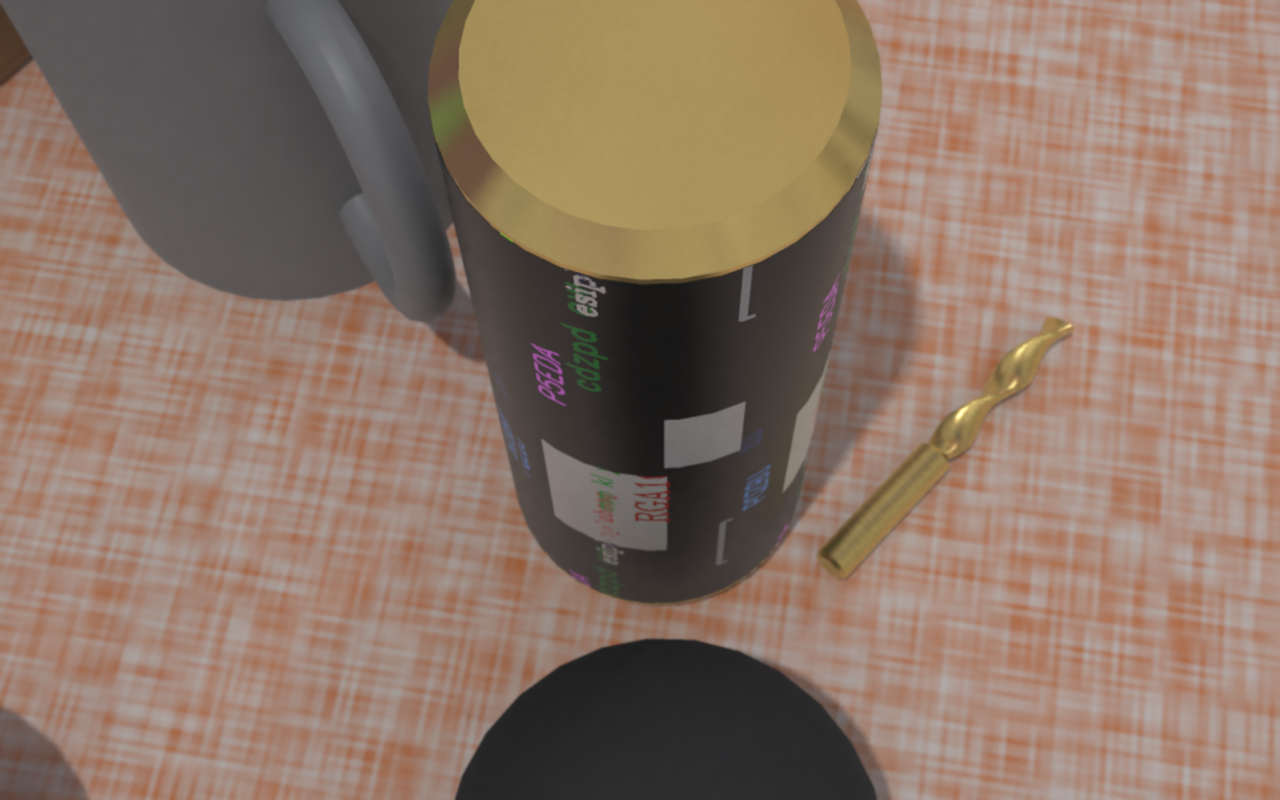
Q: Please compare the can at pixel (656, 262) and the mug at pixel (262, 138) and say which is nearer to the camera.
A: the can
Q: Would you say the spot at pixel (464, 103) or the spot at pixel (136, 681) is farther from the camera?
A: the spot at pixel (136, 681)
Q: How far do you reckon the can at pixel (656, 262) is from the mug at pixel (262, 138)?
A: 11.7 centimeters
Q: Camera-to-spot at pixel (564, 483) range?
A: 25.6 centimeters
